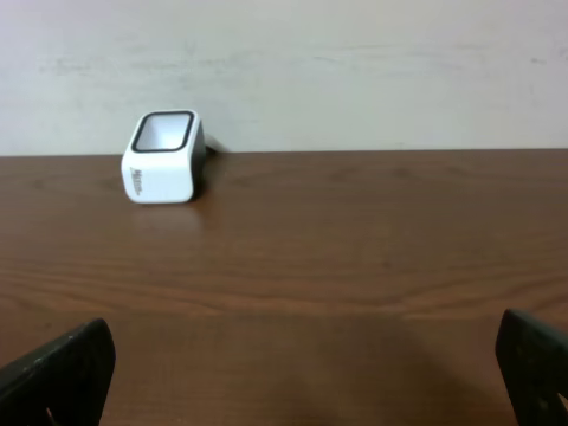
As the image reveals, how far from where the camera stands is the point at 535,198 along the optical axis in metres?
0.442

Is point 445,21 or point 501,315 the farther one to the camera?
point 445,21

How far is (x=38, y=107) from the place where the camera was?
618 millimetres

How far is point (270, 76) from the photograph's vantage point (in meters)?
0.550

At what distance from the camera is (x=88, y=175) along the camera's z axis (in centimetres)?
58.2

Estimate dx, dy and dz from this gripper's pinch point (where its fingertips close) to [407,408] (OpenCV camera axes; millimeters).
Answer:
(76, 91, 148)

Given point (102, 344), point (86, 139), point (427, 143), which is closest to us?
point (102, 344)

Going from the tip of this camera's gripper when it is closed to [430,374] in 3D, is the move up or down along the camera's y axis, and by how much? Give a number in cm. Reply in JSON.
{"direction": "down", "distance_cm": 7.7}

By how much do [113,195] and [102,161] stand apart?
13.3 centimetres

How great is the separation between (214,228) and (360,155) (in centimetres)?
26.1

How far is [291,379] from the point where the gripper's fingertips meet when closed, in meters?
0.191

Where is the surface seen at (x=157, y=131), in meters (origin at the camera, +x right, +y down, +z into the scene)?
(-0.164, -0.106, 0.504)

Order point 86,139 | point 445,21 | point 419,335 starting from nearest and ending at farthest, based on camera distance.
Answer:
point 419,335 < point 445,21 < point 86,139

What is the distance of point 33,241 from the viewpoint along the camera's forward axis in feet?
1.441

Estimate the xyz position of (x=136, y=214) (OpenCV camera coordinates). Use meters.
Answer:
(-0.180, 0.002, 0.475)

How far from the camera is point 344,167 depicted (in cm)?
54.5

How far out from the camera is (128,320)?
1.075 ft

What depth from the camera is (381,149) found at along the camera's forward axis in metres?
0.589

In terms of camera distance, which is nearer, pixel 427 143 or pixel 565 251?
pixel 565 251

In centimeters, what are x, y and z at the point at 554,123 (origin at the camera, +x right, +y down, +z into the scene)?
(39.1, -12.9, 53.6)

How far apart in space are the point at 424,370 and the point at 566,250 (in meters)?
0.213

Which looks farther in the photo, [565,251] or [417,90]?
[417,90]

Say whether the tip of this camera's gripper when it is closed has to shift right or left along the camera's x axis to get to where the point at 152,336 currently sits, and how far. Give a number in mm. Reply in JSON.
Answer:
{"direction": "left", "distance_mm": 108}

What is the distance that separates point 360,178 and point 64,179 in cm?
43.2

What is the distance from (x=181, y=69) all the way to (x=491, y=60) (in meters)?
0.432

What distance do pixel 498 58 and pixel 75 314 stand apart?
0.577 metres

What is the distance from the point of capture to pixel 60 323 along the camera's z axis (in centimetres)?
33.0
